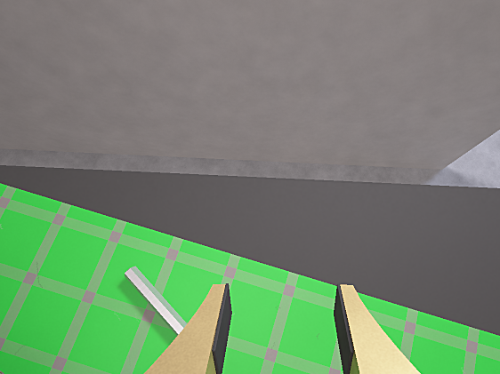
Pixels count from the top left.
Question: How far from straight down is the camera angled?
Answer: 19 deg

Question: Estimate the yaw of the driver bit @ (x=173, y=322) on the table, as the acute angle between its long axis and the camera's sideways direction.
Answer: 46 deg

